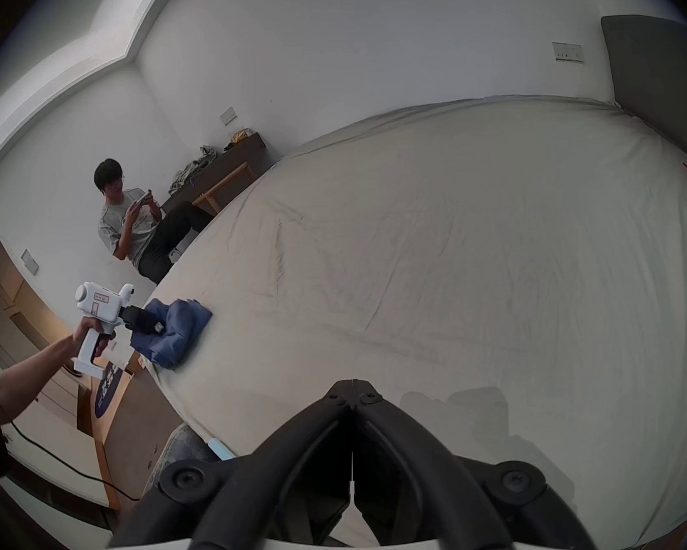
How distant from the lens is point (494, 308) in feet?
0.690

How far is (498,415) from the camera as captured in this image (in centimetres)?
14.5

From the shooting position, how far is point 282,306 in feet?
1.176

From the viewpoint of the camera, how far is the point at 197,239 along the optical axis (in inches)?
37.07

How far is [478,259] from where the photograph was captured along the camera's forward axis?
0.260 m

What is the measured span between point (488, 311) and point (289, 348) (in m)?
0.240

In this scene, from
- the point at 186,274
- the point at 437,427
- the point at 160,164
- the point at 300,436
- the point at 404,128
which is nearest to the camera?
the point at 300,436

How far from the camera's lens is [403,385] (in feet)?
0.666

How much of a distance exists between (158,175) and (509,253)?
2.491 m

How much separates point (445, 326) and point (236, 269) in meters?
0.474

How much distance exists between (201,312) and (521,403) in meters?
0.529

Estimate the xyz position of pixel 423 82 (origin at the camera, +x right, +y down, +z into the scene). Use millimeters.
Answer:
(388, -977, 898)

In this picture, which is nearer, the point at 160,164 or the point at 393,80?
the point at 393,80

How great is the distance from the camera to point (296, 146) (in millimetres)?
1496

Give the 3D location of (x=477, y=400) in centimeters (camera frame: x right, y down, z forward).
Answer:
(11.3, 10.6, 16.2)

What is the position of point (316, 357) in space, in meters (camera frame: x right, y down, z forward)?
(-0.032, 0.096, 0.268)

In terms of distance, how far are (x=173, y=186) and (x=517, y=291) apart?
228.9 centimetres

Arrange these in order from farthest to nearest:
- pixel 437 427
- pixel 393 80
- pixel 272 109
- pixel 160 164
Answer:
pixel 160 164, pixel 272 109, pixel 393 80, pixel 437 427

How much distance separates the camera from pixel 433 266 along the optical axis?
0.932ft

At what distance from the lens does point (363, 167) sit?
2.080 feet

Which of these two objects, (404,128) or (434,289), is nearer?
(434,289)

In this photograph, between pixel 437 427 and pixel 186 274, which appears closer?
pixel 437 427

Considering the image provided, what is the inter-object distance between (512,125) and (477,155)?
0.265 metres
